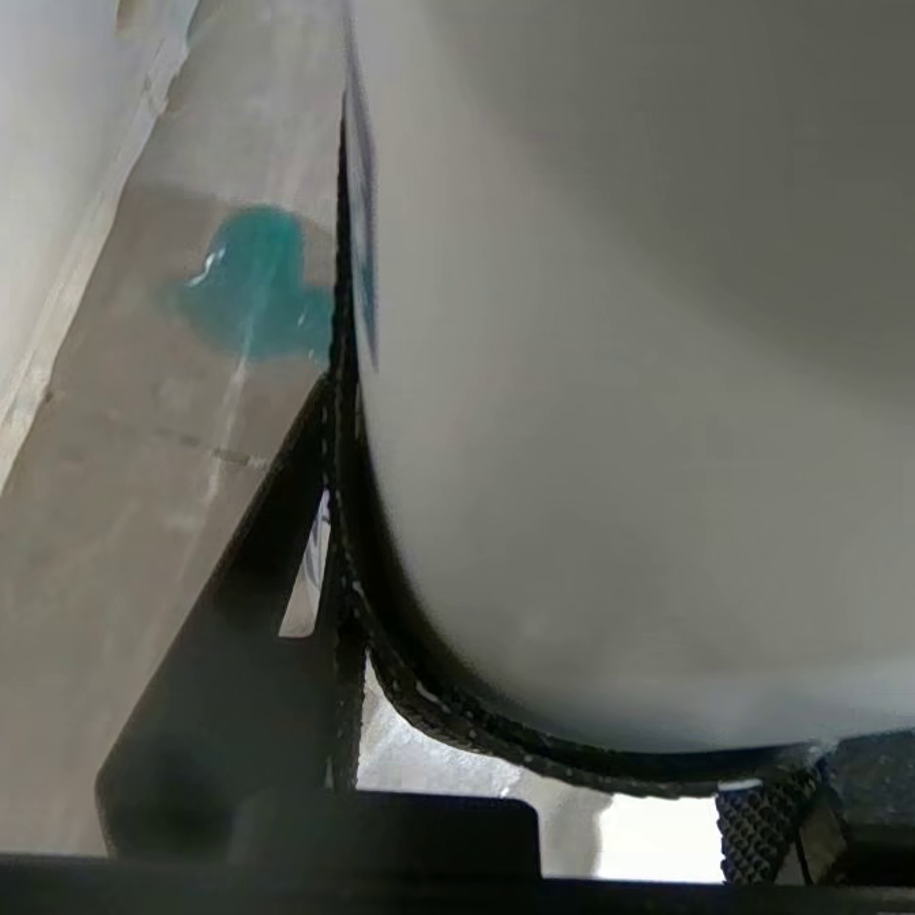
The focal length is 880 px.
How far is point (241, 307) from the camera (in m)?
0.255
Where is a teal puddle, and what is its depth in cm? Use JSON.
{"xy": [255, 298], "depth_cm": 25.6}
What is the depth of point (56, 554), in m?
0.232
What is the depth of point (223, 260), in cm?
25.6
